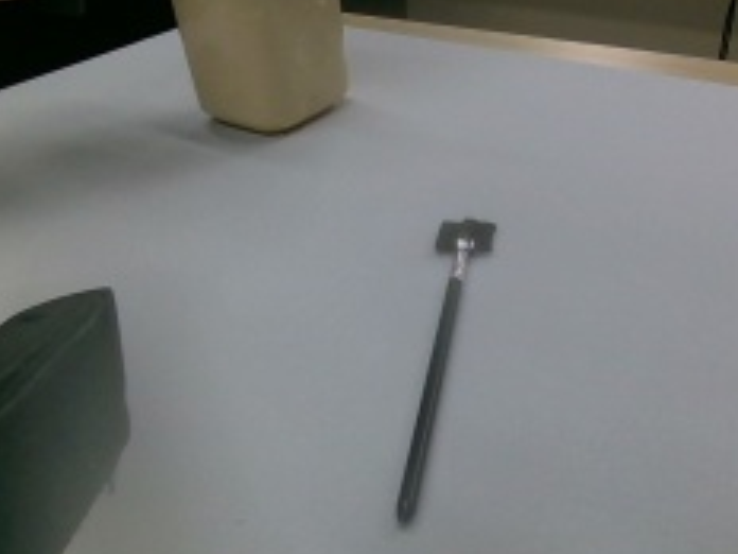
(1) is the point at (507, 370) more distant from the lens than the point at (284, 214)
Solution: No.
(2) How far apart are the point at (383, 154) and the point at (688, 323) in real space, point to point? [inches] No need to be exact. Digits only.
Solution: 8
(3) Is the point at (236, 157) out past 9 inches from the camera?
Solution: Yes.
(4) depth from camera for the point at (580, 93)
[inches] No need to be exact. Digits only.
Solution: 17
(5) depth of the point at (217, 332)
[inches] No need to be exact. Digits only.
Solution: 11
